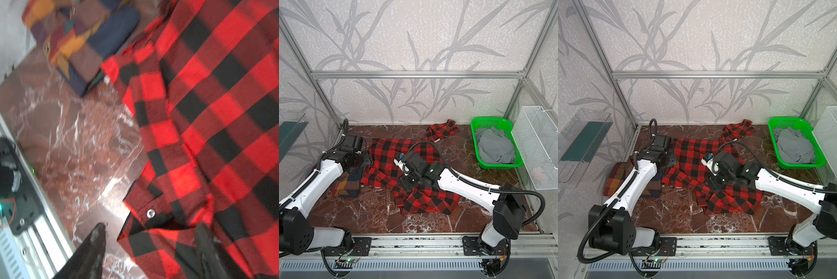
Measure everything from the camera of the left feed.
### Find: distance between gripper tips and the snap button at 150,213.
162 millimeters

